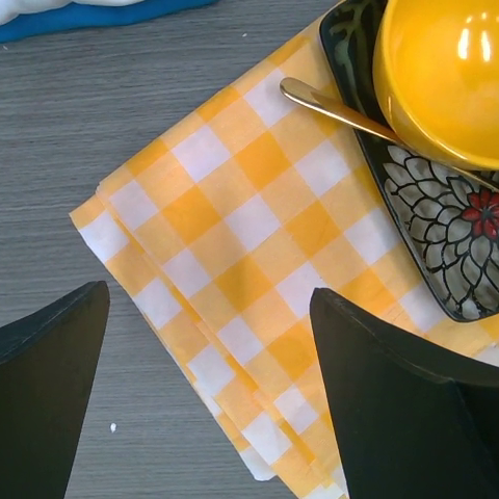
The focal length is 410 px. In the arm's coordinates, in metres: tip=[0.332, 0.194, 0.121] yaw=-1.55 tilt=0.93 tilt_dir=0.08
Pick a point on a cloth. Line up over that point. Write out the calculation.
Cloth: at (248, 208)
Spot straight below the gripper: (221, 287)
Gap right in the picture ~ 0.016 m
Gap up in the picture ~ 0.046 m
Picture right, in the arm's axes = (cos(yaw), sin(yaw)) = (cos(-1.55), sin(-1.55)) = (0.021, -1.000)
Picture up, in the arm's axes = (-sin(yaw), cos(yaw)) = (1.000, 0.021)
Move = gap right * picture right + gap up * picture up = 0.016 * (0.021, -1.000) + 0.046 * (1.000, 0.021) = (0.046, -0.015) m
Target = tip + move = (0.332, 0.194) + (0.046, -0.015) = (0.378, 0.179) m
Length of the move = sqrt(0.046**2 + (-0.015)**2) = 0.048 m
Lined up before moving (within 0.02 m)? 0.048 >= 0.02, so no
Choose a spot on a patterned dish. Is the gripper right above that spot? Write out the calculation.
Patterned dish: at (479, 260)
Spot straight below the gripper: (221, 287)
Gap right in the picture ~ 0.146 m
Gap up in the picture ~ 0.017 m
Picture right, in the arm's axes = (cos(yaw), sin(yaw)) = (cos(-1.55), sin(-1.55)) = (0.021, -1.000)
Picture up, in the arm's axes = (-sin(yaw), cos(yaw)) = (1.000, 0.021)
Move = gap right * picture right + gap up * picture up = 0.146 * (0.021, -1.000) + 0.017 * (1.000, 0.021) = (0.020, -0.146) m
Target = tip + move = (0.332, 0.194) + (0.020, -0.146) = (0.352, 0.048) m
Length of the move = sqrt(0.020**2 + (-0.146)**2) = 0.147 m
Lined up (within 0.02 m)? 0.147 >= 0.02, so no
